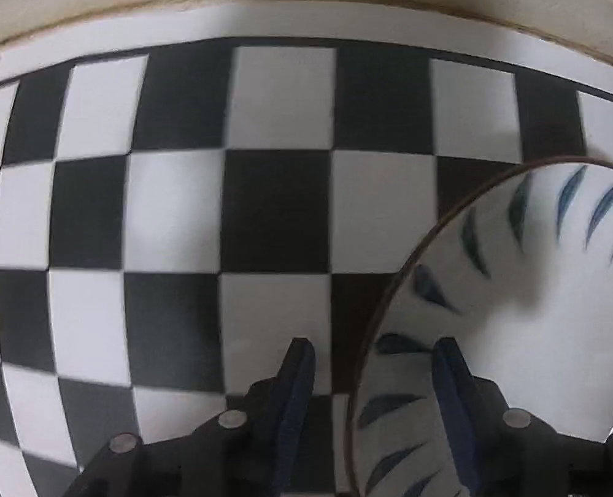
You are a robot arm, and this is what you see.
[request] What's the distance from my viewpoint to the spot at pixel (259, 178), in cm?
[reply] About 15.0 centimetres.
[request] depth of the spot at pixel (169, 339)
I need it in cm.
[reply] About 14.0 centimetres.
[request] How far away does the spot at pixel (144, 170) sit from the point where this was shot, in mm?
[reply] About 150 millimetres.
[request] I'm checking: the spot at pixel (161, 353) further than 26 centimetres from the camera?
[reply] No.
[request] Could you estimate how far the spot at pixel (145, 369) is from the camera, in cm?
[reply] About 13.9 centimetres.
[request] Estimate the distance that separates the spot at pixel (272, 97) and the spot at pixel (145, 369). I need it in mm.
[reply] About 124 millimetres.
